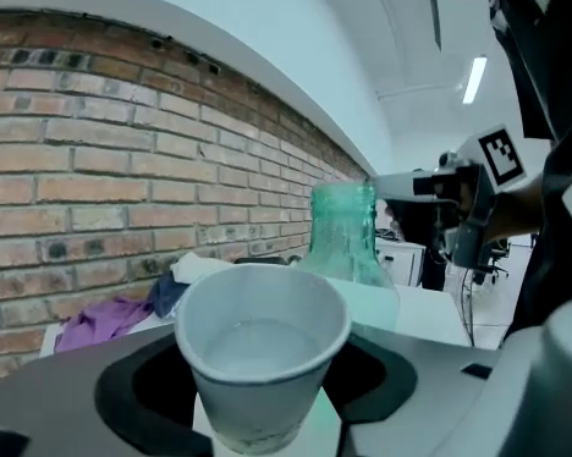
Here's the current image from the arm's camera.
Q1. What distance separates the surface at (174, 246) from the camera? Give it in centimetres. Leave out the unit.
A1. 40.4

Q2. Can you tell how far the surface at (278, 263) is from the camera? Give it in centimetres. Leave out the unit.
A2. 54.6

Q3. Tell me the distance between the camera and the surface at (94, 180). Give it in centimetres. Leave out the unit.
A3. 24.7

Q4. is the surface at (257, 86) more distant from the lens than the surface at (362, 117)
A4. no

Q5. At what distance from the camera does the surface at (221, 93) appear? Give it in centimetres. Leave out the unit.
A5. 48.7

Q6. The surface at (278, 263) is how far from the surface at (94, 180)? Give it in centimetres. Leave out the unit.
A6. 50.9

